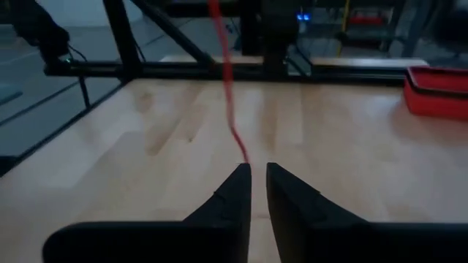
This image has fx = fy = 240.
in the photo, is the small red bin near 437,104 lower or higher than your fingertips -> The small red bin near 437,104 is higher in the photo.
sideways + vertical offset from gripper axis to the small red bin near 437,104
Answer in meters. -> The gripper should go 0.316 m right and 0.036 m down.
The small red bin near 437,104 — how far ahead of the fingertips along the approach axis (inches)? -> 10.9 in or so.
